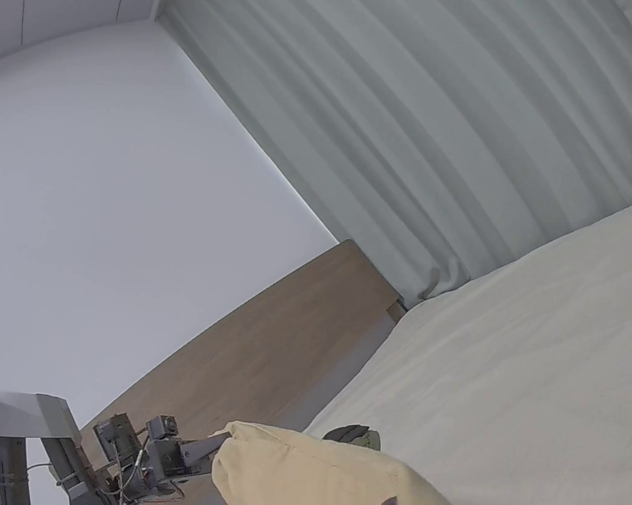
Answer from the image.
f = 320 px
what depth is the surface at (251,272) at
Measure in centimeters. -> 139.6 centimeters.
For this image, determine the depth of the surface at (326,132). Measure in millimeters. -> 1443 millimeters.
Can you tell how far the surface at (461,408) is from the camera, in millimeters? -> 466 millimeters.
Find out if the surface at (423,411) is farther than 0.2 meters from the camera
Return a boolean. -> True
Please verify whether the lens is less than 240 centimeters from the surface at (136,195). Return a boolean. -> True
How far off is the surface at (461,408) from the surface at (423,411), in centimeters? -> 11.1 centimeters.
